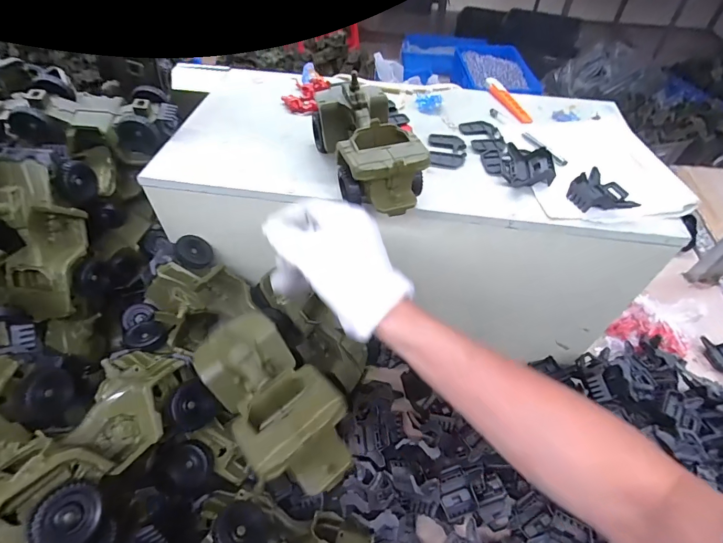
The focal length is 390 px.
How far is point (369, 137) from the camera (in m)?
0.376
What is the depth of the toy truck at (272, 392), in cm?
33.8
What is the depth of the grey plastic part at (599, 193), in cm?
42.0
